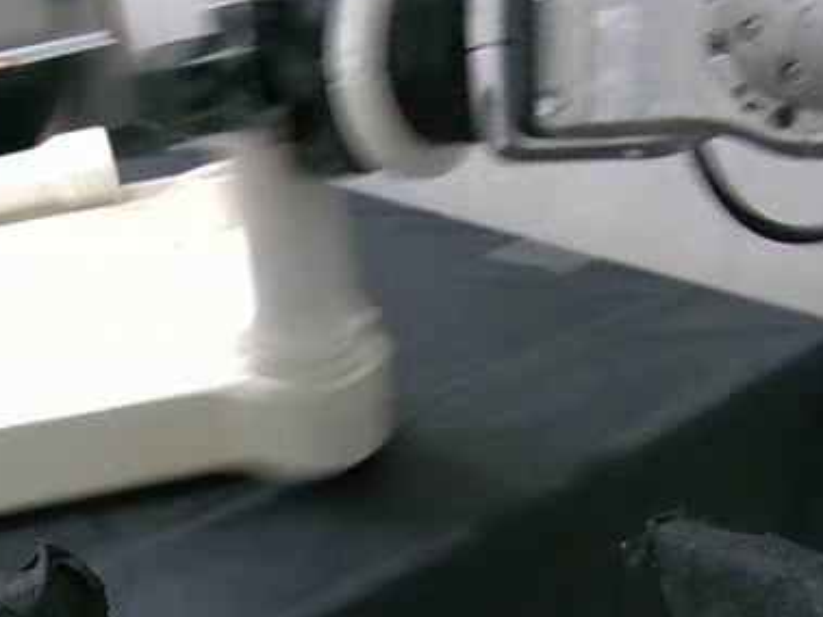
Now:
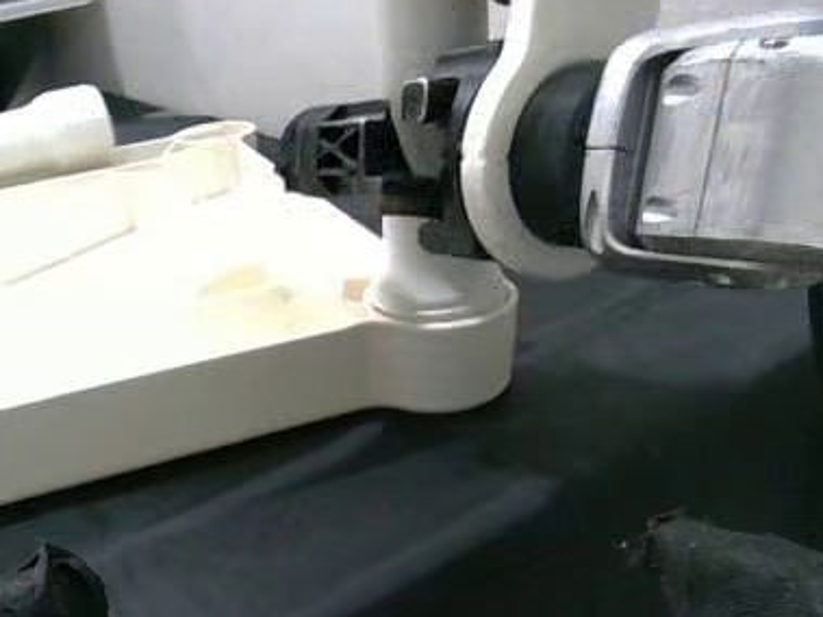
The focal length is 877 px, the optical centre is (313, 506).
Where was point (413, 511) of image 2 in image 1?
[390, 524]
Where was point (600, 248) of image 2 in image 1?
moved
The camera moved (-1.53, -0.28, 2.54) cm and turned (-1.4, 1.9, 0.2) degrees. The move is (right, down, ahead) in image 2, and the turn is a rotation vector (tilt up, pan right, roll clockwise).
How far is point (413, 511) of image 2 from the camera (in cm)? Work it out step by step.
Match in image 1: (390, 524)
Lens distortion: small
With the camera's turn undone = (390, 524) rotated by (1.4, -1.9, -0.2) degrees = (361, 502)
Parallax in x = 361 − 413 = -52 px
Pixels from centre = 361 − 313 = 48 px
Depth = (focal length × move right − pixels from centre × move ahead) / parallax = (877 × (-1.53) − 48 × 2.54) / (-52) = (-1341.81 − 121.92) / (-52) = -1463.73 / (-52) = 28.1 cm
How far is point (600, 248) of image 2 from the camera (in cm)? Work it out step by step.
Match in image 1: it moved, so can't triangulate
Depth by eye ≈ 22.6 cm
